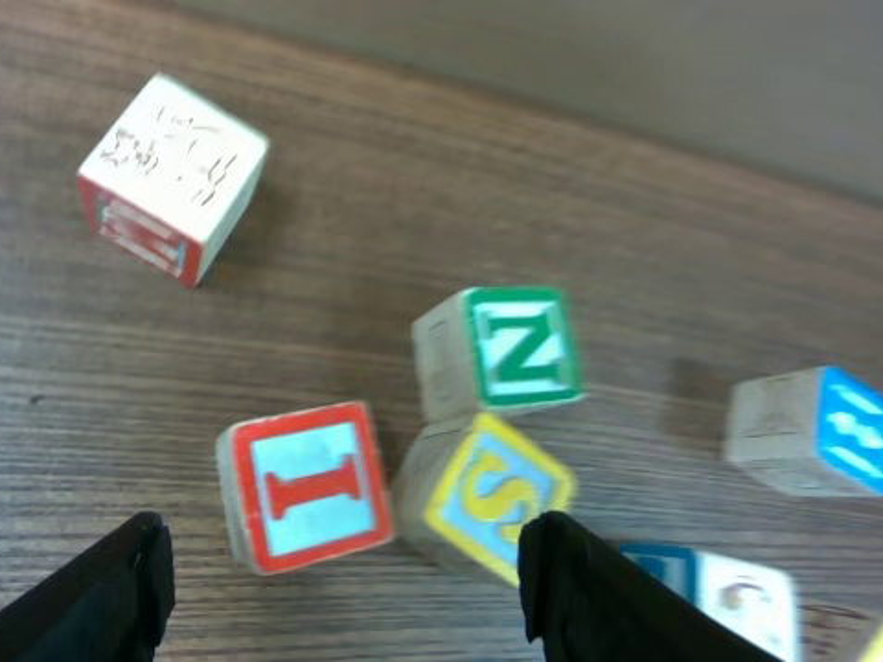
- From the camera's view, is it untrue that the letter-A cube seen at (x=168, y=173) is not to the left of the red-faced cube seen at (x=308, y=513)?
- Yes
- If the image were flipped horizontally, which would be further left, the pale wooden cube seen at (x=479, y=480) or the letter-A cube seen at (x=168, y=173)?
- The pale wooden cube
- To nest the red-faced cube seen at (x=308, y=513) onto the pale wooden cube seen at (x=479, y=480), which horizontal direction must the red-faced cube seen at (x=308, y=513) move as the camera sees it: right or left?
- Right
